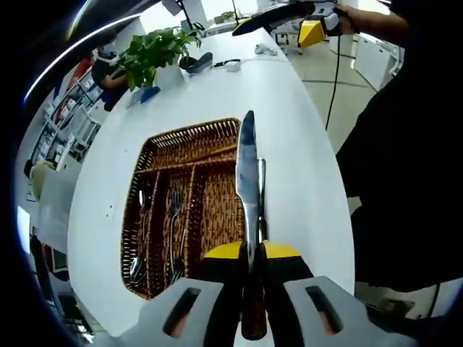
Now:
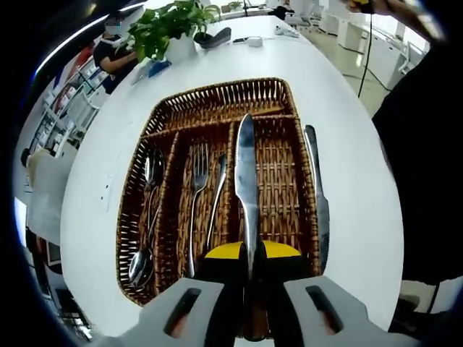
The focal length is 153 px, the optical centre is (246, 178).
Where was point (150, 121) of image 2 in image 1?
[140, 158]
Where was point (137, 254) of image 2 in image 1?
[136, 258]
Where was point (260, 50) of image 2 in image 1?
[237, 75]
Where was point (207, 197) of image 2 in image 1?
[181, 219]
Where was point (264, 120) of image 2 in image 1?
[217, 162]
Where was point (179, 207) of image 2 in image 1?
[164, 226]
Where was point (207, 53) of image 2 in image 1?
[191, 78]
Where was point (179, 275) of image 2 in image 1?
[164, 274]
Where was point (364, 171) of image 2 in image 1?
[310, 198]
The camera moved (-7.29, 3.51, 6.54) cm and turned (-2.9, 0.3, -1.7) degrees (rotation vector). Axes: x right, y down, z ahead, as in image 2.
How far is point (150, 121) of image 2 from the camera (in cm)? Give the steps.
Match in image 1: (140, 158)
Lens distortion: too large to triangulate
Estimated depth ≈ 23.1 cm
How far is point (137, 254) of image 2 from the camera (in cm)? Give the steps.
Match in image 1: (136, 258)
Lens distortion: too large to triangulate
Estimated depth ≈ 16.1 cm
